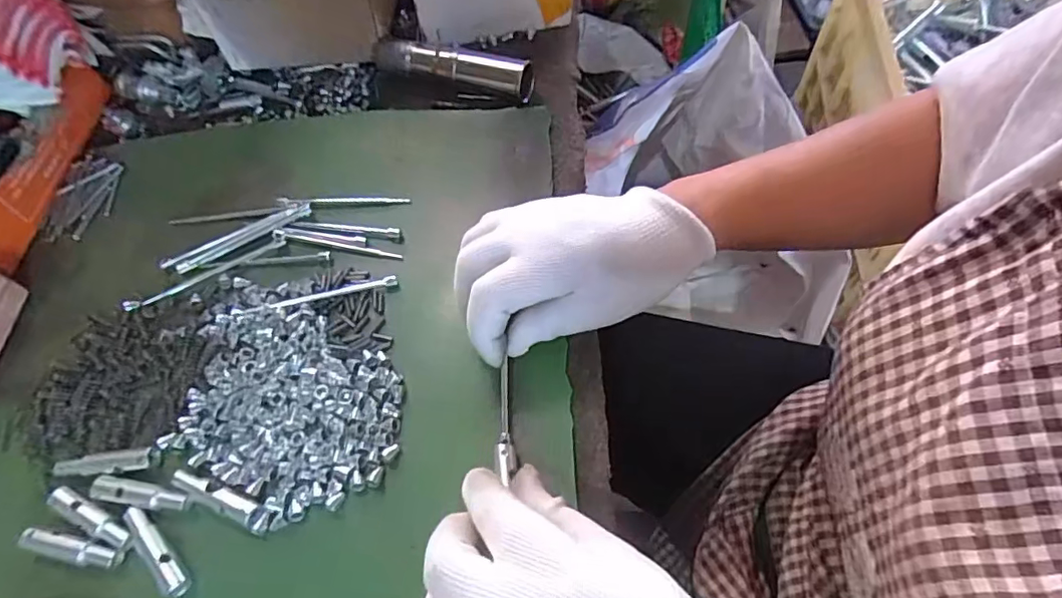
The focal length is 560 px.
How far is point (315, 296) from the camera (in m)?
0.337
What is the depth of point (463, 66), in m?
0.418
